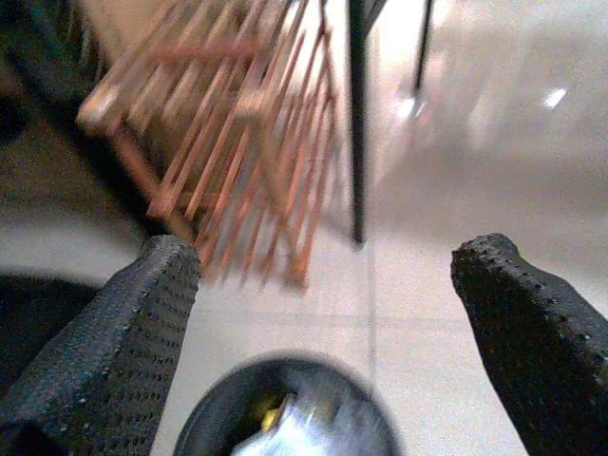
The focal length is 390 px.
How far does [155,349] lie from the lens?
7.1 cm

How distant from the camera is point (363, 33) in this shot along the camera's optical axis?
46.6cm

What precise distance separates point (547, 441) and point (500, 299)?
0.03 m

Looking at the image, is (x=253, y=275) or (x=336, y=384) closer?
(x=336, y=384)

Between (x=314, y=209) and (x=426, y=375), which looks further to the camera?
(x=314, y=209)

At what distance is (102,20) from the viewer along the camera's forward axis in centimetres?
49.8

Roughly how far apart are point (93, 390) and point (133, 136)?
53.0 centimetres

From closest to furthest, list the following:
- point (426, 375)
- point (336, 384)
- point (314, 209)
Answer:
point (336, 384), point (426, 375), point (314, 209)

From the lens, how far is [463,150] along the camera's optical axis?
885 millimetres

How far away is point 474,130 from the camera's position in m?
0.91

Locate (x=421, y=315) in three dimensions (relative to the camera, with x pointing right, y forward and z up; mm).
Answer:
(209, 691, -166)

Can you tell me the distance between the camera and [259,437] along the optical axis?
47.6 cm

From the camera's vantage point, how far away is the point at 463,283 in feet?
0.31

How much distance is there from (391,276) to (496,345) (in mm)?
676

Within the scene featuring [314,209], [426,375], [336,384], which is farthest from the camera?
[314,209]

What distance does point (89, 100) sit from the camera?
454 mm

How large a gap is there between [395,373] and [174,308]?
630 millimetres

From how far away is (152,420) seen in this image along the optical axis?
0.235 ft

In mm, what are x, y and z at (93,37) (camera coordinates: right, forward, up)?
(-265, 480, 233)

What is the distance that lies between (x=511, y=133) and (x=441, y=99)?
0.653ft

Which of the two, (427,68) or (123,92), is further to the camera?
(427,68)

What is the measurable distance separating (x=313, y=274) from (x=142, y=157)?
0.39m

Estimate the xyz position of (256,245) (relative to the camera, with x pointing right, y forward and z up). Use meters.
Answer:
(-0.103, 0.826, -0.047)
